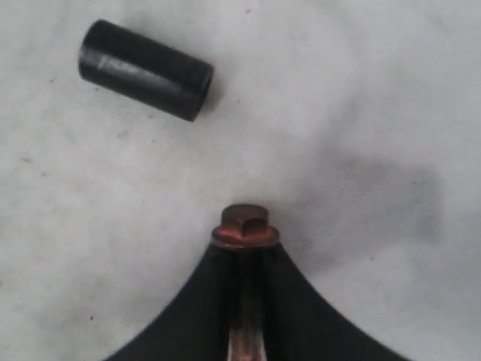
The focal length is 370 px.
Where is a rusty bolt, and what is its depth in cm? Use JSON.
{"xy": [244, 229], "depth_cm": 10.5}
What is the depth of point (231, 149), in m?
0.115
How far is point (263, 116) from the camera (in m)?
0.114
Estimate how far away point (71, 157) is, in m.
0.112
